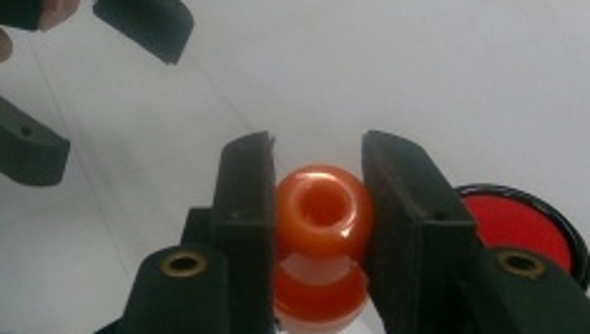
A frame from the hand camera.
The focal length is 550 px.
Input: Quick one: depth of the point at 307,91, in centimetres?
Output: 33.2 cm
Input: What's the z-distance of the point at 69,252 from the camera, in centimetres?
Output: 25.4 cm
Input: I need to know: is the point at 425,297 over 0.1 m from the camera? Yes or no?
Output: No
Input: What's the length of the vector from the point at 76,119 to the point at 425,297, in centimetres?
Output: 30.0 cm
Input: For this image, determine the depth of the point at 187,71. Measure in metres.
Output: 0.359 m
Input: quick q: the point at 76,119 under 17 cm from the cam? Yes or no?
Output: No
